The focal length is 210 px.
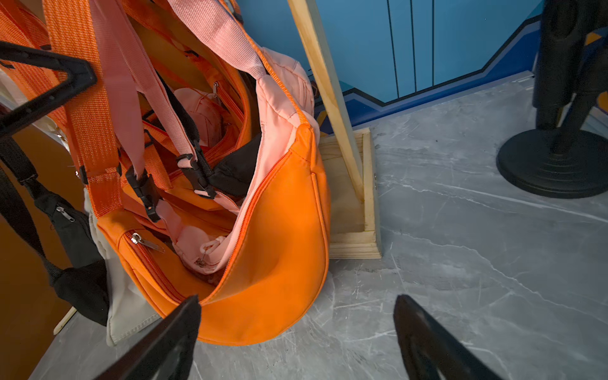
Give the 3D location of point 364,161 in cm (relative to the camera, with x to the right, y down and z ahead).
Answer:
(11.9, -4.1, 38.3)

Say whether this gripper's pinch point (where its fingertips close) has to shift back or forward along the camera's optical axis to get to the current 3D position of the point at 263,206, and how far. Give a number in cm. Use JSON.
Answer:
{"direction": "forward", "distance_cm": 14.1}

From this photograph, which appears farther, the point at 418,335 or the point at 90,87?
the point at 90,87

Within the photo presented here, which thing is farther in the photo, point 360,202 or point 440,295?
point 360,202

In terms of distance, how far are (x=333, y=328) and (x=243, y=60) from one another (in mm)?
330

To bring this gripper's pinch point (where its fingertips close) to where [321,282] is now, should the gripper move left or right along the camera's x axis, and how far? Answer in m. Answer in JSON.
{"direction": "right", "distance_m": 0.030}

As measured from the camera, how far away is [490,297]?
0.803 feet

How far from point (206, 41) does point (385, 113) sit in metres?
0.455

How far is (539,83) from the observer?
251 mm

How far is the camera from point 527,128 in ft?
1.136

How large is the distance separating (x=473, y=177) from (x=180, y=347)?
416 mm

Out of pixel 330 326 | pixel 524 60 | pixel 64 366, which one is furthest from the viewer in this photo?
pixel 64 366

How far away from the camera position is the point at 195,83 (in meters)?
0.455

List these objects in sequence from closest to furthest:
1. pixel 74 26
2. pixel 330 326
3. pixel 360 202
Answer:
pixel 74 26 → pixel 330 326 → pixel 360 202

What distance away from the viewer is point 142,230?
23.8cm

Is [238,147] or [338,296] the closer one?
[338,296]

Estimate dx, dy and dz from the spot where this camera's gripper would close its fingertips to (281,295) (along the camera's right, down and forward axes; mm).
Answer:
(-21, 74, 164)

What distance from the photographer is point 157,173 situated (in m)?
0.296

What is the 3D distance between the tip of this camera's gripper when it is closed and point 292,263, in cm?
16.4

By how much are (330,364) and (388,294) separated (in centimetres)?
11.2

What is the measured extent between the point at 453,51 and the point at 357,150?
1.056 feet

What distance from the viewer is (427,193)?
0.352m

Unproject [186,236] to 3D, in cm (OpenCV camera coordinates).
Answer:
(-16.1, 6.7, 30.8)

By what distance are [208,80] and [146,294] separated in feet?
1.240

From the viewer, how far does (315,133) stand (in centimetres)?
23.7

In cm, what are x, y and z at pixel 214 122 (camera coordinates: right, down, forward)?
(-18.5, -13.2, 47.3)

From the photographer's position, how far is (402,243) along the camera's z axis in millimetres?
321
